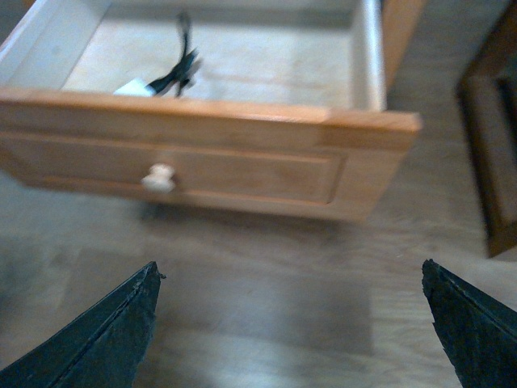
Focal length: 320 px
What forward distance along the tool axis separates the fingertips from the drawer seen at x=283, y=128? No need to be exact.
122 millimetres

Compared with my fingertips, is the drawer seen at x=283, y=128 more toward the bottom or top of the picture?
top

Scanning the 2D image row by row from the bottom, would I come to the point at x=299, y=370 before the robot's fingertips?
yes

